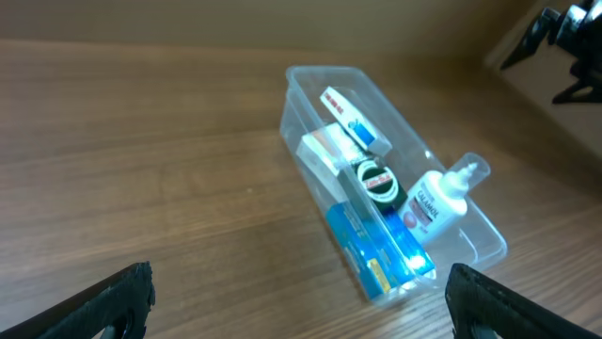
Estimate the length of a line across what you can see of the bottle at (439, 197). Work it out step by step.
Physical size ≈ 11.6 cm
Edges: (405, 226), (485, 161)
Size in the image = √((485 - 405)² + (226 - 161)²) = 103 px
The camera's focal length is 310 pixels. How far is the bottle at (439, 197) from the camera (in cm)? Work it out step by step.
Depth = focal length · physical size / size in the image = 310 · 11.6 / 103 = 34.9 cm
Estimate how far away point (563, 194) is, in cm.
58.0
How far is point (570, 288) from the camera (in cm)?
42.8
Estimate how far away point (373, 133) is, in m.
0.397
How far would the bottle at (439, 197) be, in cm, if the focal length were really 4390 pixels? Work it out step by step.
Depth = focal length · physical size / size in the image = 4390 · 11.6 / 103 = 494.4 cm
